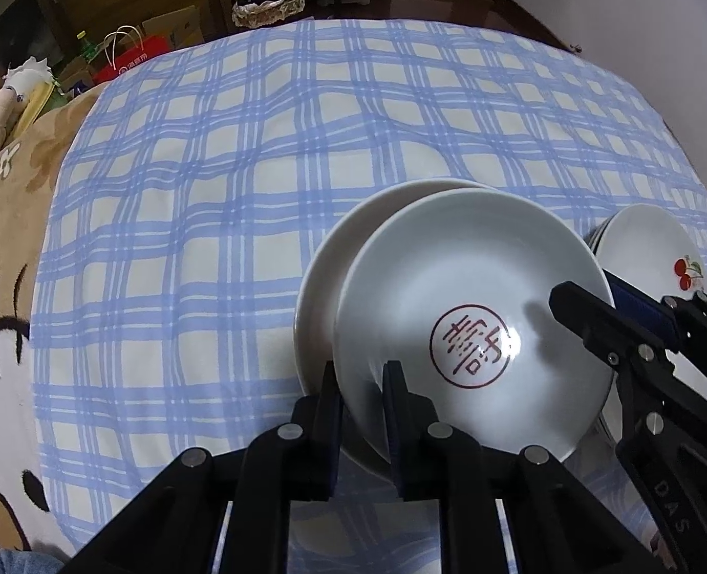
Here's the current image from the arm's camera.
Query: From where this photo was taken, how far away is the spot at (x=366, y=413) (centimetres)?
Result: 10.5
Query: Quick one: depth of the spot at (x=396, y=136) (centimetres)?
Result: 20.1
Query: Calculate the distance from the spot at (x=146, y=205) to the spot at (x=392, y=28). Report lengths in centimetres.
Result: 30.9
Query: the spot at (x=500, y=383) further from lens than the spot at (x=146, y=205)
Result: no
